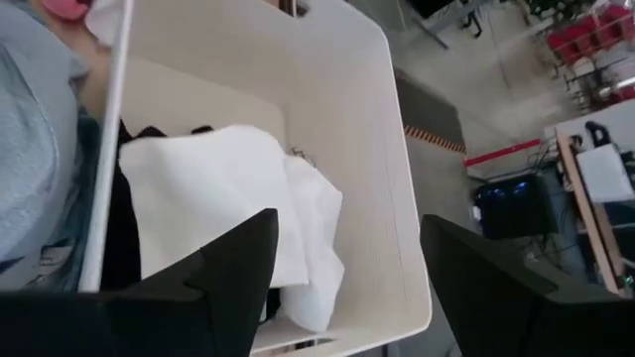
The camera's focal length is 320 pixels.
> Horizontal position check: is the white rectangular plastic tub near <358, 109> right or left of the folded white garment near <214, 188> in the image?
right
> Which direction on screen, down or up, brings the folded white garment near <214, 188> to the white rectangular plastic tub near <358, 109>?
up
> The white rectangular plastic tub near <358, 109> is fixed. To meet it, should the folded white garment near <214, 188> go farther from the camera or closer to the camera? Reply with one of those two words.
farther
